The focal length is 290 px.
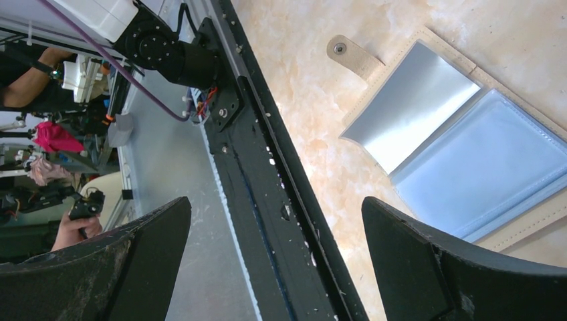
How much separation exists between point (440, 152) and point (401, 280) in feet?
0.457

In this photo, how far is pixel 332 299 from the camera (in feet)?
0.949

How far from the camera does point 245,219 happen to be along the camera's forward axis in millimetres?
389

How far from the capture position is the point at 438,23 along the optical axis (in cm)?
22.1

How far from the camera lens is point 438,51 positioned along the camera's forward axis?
21.7cm

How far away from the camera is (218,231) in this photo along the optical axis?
439mm

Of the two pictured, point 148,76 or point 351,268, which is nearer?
point 351,268

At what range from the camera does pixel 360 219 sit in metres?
0.268

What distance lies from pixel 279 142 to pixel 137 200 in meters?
0.518

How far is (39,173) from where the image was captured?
2.694 m

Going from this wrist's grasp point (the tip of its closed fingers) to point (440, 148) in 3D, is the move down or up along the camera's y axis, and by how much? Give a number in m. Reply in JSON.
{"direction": "up", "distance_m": 0.031}

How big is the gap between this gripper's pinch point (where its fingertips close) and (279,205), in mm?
202

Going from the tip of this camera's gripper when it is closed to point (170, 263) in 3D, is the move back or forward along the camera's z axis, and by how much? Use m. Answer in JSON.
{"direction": "back", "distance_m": 0.028}

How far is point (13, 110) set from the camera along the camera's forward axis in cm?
121.3

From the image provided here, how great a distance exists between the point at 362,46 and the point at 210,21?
0.308m

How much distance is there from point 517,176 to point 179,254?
0.655 feet

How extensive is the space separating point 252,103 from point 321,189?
0.165 metres

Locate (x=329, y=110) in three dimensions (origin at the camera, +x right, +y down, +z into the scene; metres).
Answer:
(0.047, -0.053, 0.298)

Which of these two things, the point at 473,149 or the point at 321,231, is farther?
the point at 321,231

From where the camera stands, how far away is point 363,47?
0.269 metres

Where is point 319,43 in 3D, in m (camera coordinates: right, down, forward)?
(0.039, -0.127, 0.309)

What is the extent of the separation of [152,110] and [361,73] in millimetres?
553

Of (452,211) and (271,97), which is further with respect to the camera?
(271,97)

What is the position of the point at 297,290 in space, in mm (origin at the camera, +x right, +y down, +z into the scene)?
(16, 143, 321)

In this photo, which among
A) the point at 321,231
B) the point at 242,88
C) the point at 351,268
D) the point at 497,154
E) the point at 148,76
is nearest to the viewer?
the point at 497,154

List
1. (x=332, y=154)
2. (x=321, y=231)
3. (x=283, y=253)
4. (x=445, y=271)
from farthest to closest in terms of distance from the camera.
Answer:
(x=283, y=253), (x=321, y=231), (x=332, y=154), (x=445, y=271)

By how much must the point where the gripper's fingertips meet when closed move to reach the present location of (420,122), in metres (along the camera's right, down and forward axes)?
(0.109, -0.051, 0.071)
